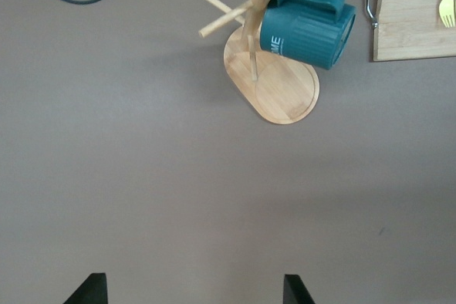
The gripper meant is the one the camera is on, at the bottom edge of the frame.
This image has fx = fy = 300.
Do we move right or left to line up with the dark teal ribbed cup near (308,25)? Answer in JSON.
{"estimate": "right"}
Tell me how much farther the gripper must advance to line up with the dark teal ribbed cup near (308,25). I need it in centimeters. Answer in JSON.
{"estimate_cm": 21.0}
